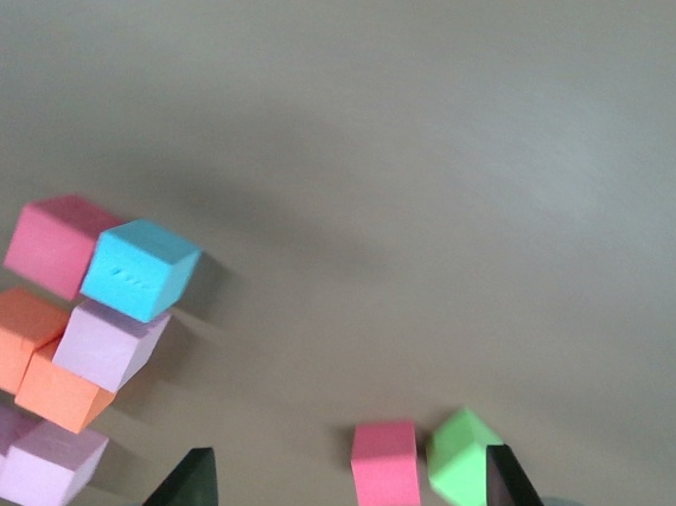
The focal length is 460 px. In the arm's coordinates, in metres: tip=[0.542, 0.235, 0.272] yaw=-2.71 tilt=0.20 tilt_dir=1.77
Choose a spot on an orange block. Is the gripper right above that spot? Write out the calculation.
Orange block: at (51, 391)
Where the gripper would land: (380, 261)
Error right in the picture ≈ -0.292 m
Error up in the picture ≈ -0.102 m
Picture right, in the arm's axes = (cos(yaw), sin(yaw)) = (cos(-2.71), sin(-2.71)) = (-0.908, -0.418)
Picture up, in the arm's axes = (-sin(yaw), cos(yaw)) = (0.418, -0.908)
Move = error right × picture right + error up × picture up = -0.292 × (-0.908, -0.418) + (-0.102) × (0.418, -0.908) = (0.222, 0.215) m
New position = tip + move = (0.542, 0.235) + (0.222, 0.215) = (0.764, 0.450) m
Length of the move = √(0.222² + 0.215²) = 0.309 m
Lined up (within 0.02 m)? 0.309 ≥ 0.02, so no
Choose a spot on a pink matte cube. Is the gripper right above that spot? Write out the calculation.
Pink matte cube: at (383, 456)
Where the gripper would land: (380, 261)
Error right in the picture ≈ 0.002 m
Error up in the picture ≈ -0.173 m
Picture right, in the arm's axes = (cos(yaw), sin(yaw)) = (cos(-2.71), sin(-2.71)) = (-0.908, -0.418)
Picture up, in the arm's axes = (-sin(yaw), cos(yaw)) = (0.418, -0.908)
Move = error right × picture right + error up × picture up = 0.002 × (-0.908, -0.418) + (-0.173) × (0.418, -0.908) = (-0.074, 0.156) m
New position = tip + move = (0.542, 0.235) + (-0.074, 0.156) = (0.468, 0.391) m
Length of the move = √((-0.074)² + 0.156²) = 0.173 m
Lined up (within 0.02 m)? 0.173 ≥ 0.02, so no
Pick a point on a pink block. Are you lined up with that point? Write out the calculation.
Pink block: at (51, 249)
Where the gripper would land: (380, 261)
Error right in the picture ≈ -0.264 m
Error up in the picture ≈ 0.027 m
Picture right, in the arm's axes = (cos(yaw), sin(yaw)) = (cos(-2.71), sin(-2.71)) = (-0.908, -0.418)
Picture up, in the arm's axes = (-sin(yaw), cos(yaw)) = (0.418, -0.908)
Move = error right × picture right + error up × picture up = -0.264 × (-0.908, -0.418) + 0.027 × (0.418, -0.908) = (0.251, 0.086) m
New position = tip + move = (0.542, 0.235) + (0.251, 0.086) = (0.793, 0.321) m
Length of the move = √(0.251² + 0.086²) = 0.265 m
Lined up (within 0.02 m)? 0.265 ≥ 0.02, so no
